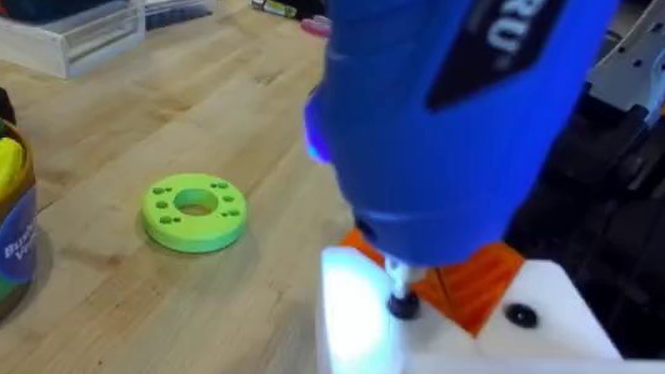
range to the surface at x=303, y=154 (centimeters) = 52
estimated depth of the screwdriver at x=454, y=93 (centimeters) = 9
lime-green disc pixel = x=193, y=212
